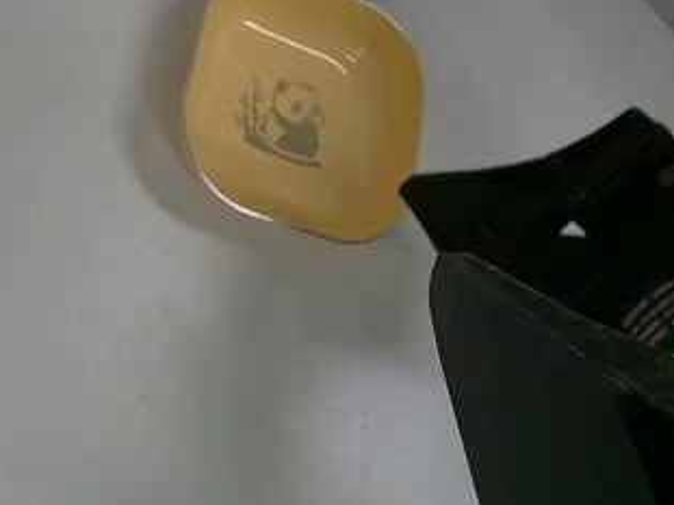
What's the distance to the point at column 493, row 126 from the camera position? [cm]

approximately 56.3 cm

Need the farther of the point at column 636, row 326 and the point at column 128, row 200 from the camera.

the point at column 128, row 200

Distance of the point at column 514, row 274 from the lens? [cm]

approximately 36.7 cm

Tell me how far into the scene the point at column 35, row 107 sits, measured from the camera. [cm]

approximately 39.5 cm

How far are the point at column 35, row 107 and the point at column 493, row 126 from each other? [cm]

approximately 29.8 cm

